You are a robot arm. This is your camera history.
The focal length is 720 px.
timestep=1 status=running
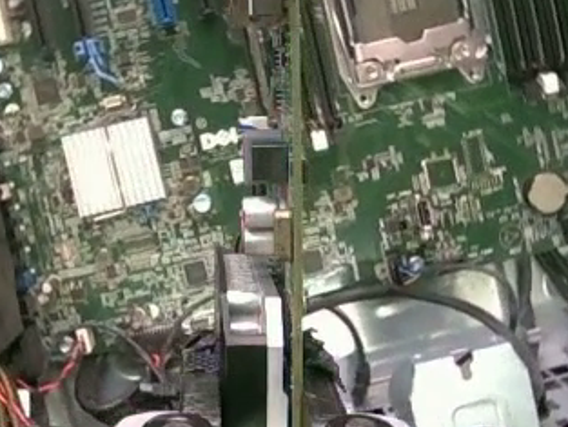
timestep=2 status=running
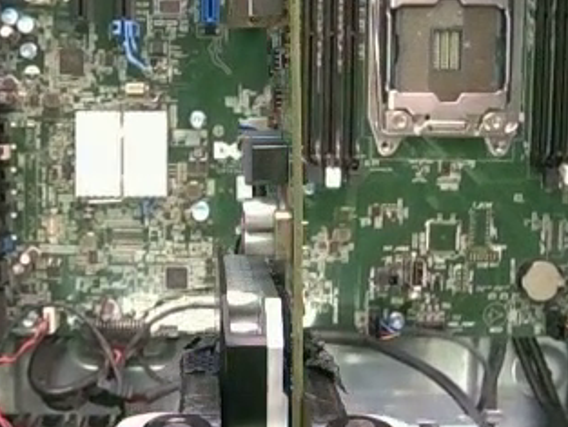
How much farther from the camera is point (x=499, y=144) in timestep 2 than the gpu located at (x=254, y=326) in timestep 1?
0.223 m.
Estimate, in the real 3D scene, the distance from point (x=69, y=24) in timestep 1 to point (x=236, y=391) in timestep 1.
Roughly 0.261 m.
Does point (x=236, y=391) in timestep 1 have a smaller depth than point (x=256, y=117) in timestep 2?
Yes.
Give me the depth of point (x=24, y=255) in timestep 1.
Roughly 0.355 m.
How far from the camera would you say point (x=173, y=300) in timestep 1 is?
Roughly 0.364 m.
